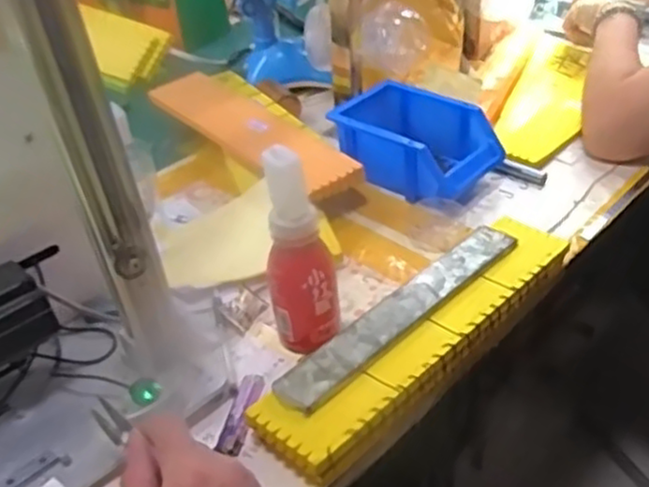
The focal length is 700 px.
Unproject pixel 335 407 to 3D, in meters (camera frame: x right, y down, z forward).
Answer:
(0.009, 0.128, 0.531)

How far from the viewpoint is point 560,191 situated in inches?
33.03

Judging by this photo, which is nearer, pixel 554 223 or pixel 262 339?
pixel 262 339

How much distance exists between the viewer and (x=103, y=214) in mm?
528

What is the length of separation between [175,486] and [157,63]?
0.985m

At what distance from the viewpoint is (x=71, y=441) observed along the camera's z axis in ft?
1.848

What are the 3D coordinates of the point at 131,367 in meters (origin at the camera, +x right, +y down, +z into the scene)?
(-0.175, 0.115, 0.648)

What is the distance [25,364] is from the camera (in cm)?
63.2

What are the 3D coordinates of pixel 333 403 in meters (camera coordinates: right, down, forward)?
(0.008, 0.125, 0.535)

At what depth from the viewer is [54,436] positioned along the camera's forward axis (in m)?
0.570

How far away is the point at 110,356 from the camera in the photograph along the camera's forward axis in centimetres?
64.7

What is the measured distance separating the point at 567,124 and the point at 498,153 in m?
0.206

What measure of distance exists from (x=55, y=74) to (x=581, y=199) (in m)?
0.590

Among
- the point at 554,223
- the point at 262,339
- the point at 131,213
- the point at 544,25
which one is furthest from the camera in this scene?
the point at 544,25

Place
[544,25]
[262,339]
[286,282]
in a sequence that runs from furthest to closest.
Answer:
[544,25] → [262,339] → [286,282]

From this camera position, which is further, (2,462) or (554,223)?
(554,223)

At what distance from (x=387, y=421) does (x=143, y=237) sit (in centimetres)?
23.7

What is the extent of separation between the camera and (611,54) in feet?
2.979

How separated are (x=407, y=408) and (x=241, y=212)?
13.68 inches

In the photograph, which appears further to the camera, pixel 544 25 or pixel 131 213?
pixel 544 25

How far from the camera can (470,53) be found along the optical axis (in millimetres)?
1147

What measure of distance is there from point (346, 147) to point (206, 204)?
0.193 metres

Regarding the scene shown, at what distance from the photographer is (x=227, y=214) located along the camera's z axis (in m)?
0.831
